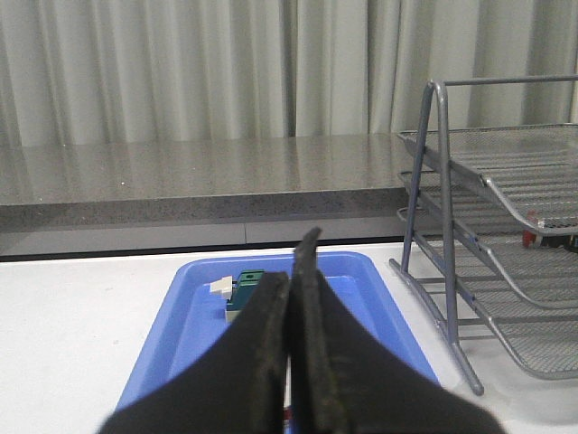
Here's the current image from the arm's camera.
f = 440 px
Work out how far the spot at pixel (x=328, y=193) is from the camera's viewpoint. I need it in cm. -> 71cm from the camera.
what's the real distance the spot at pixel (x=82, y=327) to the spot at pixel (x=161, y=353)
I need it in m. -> Estimated: 0.15m.
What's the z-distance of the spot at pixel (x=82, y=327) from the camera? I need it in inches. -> Its depth is about 21in.
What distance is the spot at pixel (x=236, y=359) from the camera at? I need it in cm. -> Close to 8cm.
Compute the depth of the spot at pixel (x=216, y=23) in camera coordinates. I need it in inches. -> Around 46in.
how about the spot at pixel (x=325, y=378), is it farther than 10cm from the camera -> no
